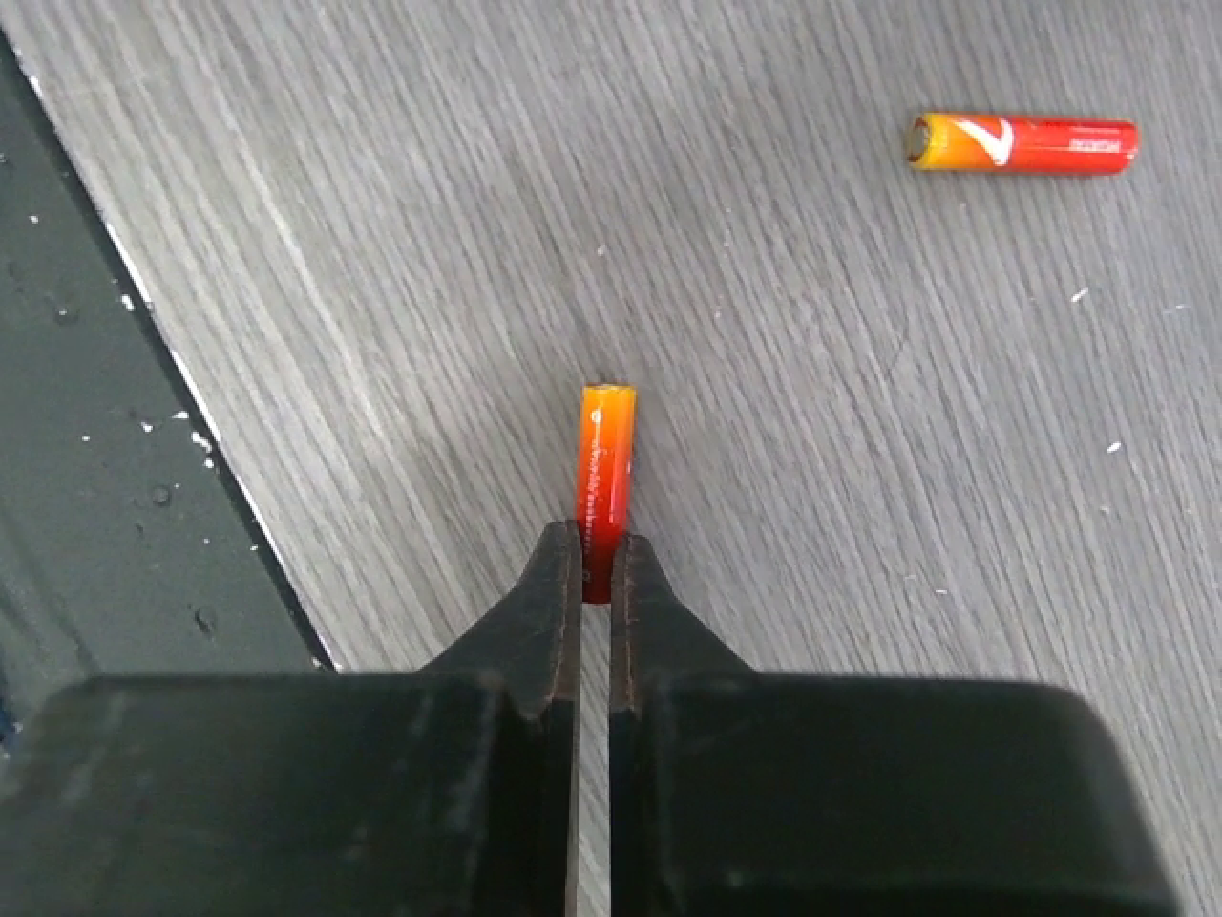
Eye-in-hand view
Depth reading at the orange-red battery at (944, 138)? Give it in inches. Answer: 5.5 inches.
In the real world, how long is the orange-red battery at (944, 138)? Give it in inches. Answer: 1.8 inches.
